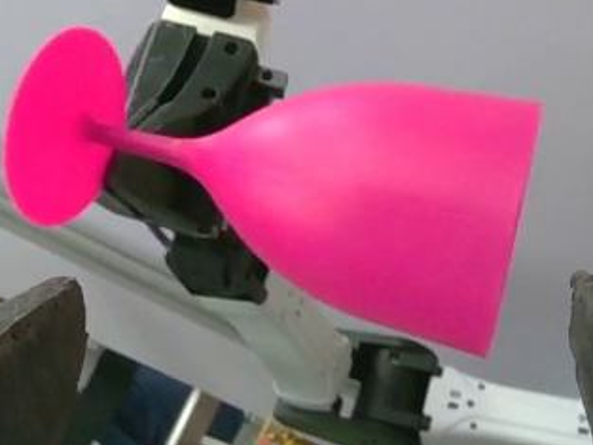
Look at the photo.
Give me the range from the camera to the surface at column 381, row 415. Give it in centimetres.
About 69.1 cm.
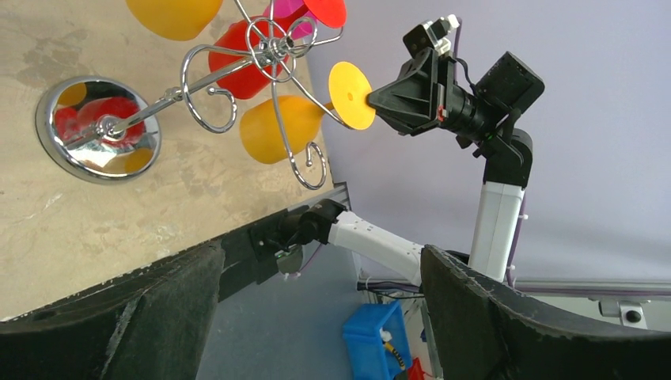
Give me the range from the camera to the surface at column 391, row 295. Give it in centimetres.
About 99.8 cm.
